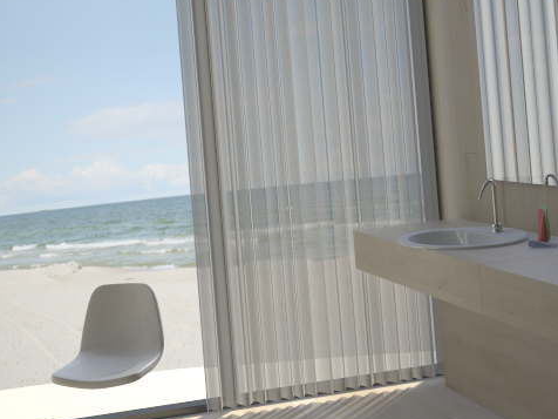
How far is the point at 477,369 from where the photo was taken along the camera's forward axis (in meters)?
4.66

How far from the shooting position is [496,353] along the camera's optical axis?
447 centimetres

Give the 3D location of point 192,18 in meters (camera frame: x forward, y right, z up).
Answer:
(4.63, -0.39, 0.86)

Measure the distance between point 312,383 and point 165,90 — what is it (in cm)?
1035

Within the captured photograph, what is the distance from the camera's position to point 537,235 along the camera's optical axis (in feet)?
13.9

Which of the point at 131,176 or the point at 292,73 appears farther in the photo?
the point at 131,176

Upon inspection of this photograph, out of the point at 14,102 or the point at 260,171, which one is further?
the point at 14,102

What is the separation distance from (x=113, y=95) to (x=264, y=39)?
10.3 m

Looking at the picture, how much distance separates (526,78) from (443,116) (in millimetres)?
841

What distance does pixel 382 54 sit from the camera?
4866 millimetres

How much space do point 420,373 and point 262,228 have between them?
104 cm

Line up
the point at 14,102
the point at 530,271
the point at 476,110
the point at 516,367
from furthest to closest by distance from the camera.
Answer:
the point at 14,102, the point at 476,110, the point at 516,367, the point at 530,271

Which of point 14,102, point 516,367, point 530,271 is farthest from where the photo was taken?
point 14,102

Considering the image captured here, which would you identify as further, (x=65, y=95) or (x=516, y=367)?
(x=65, y=95)

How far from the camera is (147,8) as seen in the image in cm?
1463

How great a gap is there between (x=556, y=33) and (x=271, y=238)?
1.61m

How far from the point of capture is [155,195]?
14901 mm

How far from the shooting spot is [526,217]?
4354 millimetres

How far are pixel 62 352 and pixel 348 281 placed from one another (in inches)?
420

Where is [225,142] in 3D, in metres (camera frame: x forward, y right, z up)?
(4.67, -0.24, 0.30)

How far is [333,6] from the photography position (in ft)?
15.8

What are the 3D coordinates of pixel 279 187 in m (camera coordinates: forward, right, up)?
(4.80, 0.00, 0.10)

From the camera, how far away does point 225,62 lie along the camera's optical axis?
4.68m
